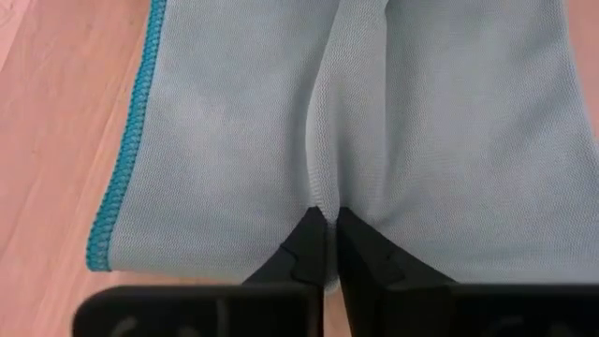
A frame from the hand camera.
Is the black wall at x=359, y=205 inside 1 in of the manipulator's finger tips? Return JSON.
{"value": null}
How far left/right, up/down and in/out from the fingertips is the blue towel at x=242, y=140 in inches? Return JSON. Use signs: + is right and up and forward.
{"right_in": -1.3, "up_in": 1.1, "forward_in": 0.6}
